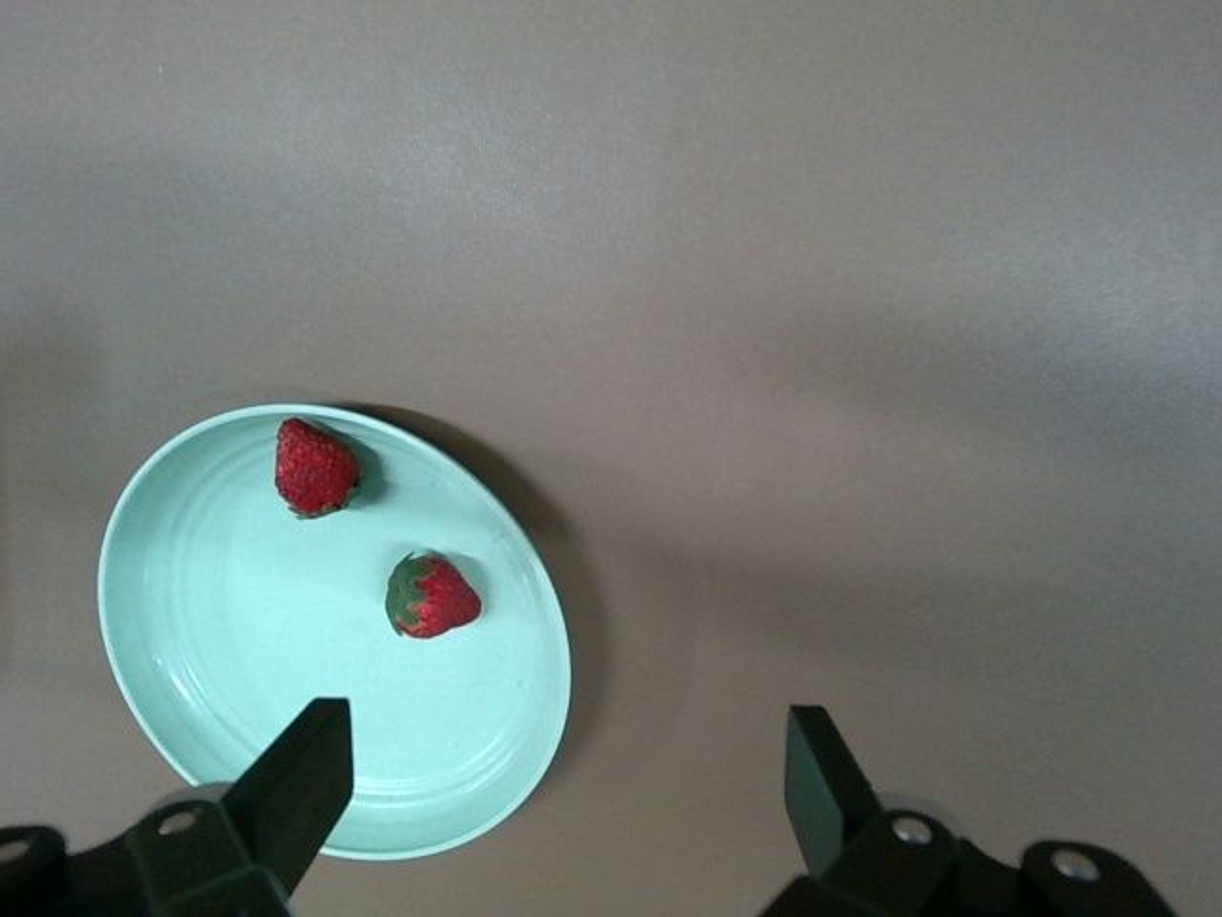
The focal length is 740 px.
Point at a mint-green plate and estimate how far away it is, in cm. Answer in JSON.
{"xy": [243, 612], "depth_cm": 32.1}
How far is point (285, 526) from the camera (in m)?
0.307
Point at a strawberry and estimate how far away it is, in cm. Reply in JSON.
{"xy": [430, 600], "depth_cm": 27.5}
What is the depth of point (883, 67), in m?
0.235
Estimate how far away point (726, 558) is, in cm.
28.5
